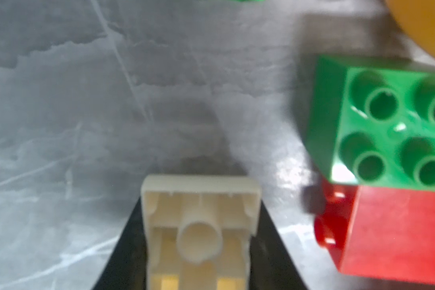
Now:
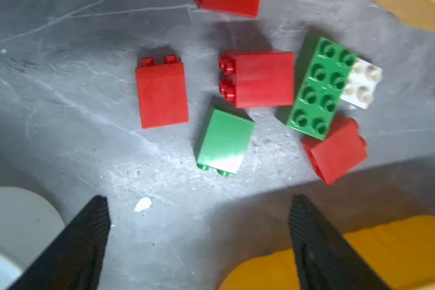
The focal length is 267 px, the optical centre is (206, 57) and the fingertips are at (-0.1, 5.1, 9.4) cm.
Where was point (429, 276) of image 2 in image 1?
out of view
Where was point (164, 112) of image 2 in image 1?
out of view
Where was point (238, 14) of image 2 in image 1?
[416, 282]
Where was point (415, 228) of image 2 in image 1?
out of view
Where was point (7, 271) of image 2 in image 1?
out of view
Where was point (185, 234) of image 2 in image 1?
out of view
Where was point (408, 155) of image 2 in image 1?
out of view
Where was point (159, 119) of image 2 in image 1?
out of view
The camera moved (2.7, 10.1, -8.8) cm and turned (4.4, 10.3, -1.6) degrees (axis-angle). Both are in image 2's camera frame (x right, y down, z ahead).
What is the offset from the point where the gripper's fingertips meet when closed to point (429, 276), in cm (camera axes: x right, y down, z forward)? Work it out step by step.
Same point in image 1: out of view, so can't triangulate
Depth by eye ~ 17.2 cm
Right of the camera ~ 14.5 cm
Down from the camera ~ 13.2 cm
From the fingertips = (right, down, depth) - fingertips = (14.5, 13.2, 17.2) - (-0.1, 5.1, 9.4) = (14.6, 8.1, 7.8) cm
Is that point where the fingertips would close? no
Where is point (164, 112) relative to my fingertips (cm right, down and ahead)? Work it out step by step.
Same point in image 1: out of view, so can't triangulate
Depth by eye ~ 17.4 cm
Right of the camera ~ -2.7 cm
Down from the camera ~ 3.3 cm
From the fingertips = (right, down, depth) - fingertips = (-2.7, 3.3, 17.4) - (-0.1, 5.1, 9.4) = (-2.6, -1.8, 8.0) cm
Is that point where the fingertips would close? no
